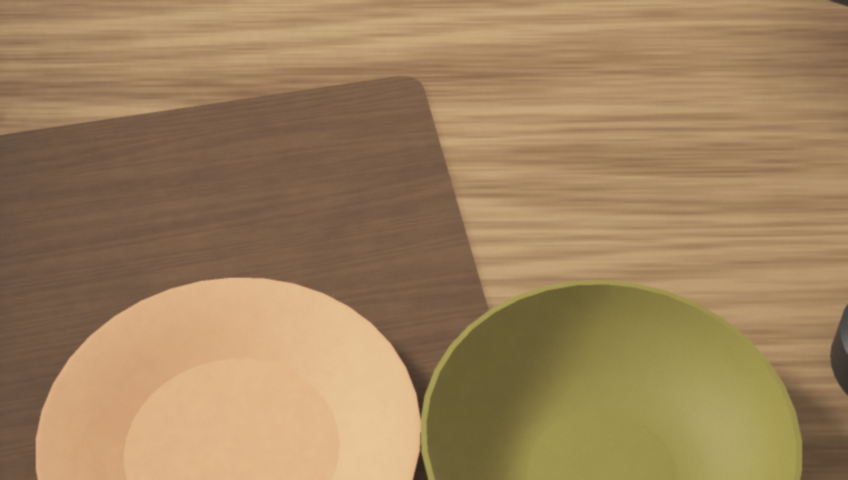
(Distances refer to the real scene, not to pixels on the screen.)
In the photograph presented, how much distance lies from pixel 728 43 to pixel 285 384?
1.277 ft

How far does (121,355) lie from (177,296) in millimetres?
46

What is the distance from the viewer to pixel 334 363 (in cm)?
88.8

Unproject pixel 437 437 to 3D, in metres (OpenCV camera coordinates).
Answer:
(0.007, 0.102, 0.830)

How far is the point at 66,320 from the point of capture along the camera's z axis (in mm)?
918

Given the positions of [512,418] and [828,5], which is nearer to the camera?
[512,418]

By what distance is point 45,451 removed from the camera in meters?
0.839

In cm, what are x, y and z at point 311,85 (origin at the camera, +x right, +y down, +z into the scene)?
(-7.2, -10.0, 103.6)

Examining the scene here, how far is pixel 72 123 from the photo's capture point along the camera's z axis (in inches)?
39.93

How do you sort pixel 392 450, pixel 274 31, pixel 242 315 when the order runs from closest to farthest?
pixel 392 450 < pixel 242 315 < pixel 274 31

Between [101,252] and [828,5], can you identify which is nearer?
[101,252]

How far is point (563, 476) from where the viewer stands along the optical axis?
0.851 metres

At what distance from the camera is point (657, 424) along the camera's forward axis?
2.857ft

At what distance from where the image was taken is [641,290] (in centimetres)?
87.5

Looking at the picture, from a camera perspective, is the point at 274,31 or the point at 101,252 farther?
the point at 274,31

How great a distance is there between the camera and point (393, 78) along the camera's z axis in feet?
3.407

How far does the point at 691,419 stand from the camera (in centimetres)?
86.8

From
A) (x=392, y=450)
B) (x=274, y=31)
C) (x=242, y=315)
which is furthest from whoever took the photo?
(x=274, y=31)

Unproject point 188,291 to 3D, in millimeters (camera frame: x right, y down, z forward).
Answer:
(-132, 29, 905)

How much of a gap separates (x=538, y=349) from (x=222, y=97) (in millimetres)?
285

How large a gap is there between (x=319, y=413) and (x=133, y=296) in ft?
0.452

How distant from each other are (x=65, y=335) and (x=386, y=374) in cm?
18.7

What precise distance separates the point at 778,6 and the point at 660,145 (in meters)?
0.156
